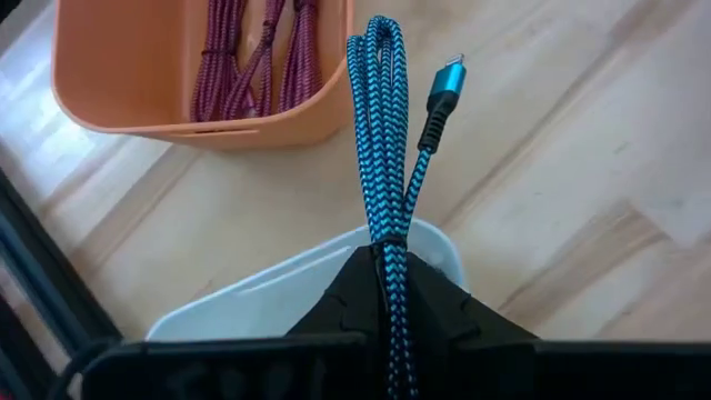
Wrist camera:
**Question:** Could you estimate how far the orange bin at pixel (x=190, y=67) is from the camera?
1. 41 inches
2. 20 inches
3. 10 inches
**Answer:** 3. 10 inches

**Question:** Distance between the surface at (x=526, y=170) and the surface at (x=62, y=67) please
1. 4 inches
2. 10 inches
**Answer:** 2. 10 inches

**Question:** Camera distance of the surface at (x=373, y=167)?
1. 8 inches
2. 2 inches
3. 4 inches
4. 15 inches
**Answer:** 3. 4 inches

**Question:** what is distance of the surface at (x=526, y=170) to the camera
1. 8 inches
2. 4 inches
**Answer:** 1. 8 inches

